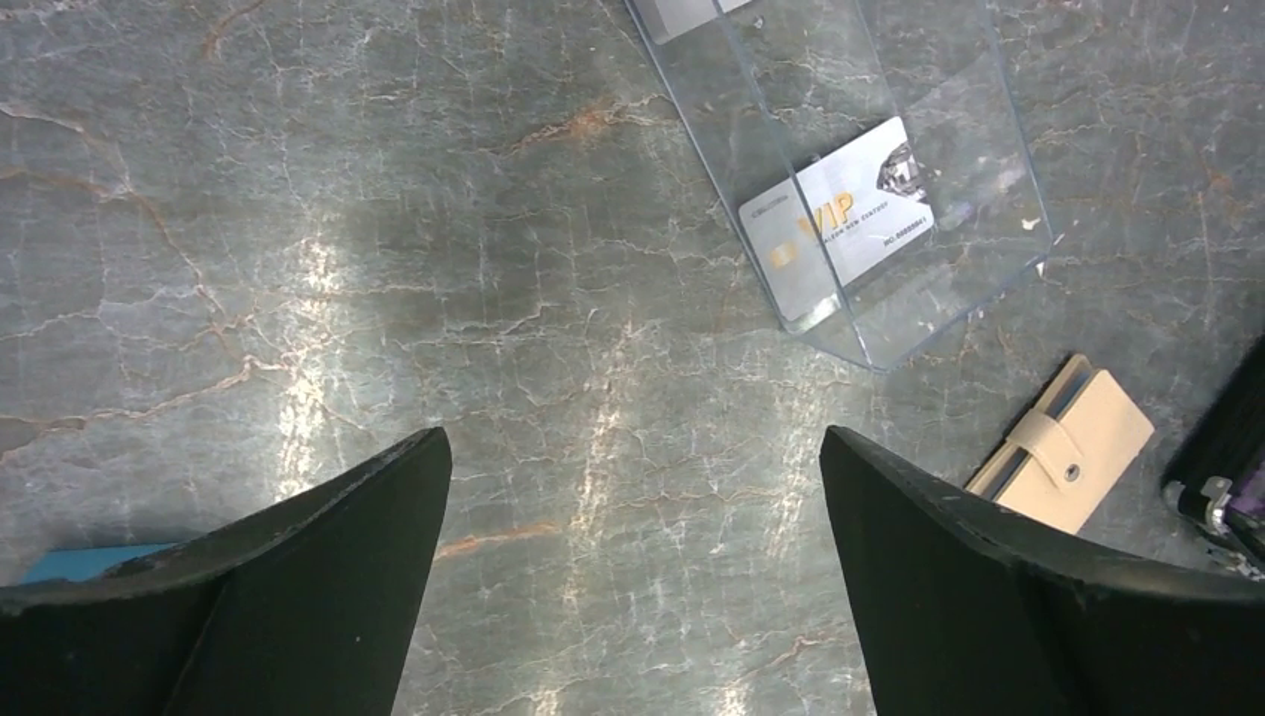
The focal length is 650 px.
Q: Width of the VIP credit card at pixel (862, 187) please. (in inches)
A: roughly 2.2 inches
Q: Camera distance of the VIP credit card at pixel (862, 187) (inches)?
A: roughly 11.3 inches
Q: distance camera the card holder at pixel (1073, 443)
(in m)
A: roughly 0.341 metres
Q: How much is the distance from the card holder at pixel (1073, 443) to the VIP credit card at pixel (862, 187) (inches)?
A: roughly 7.4 inches
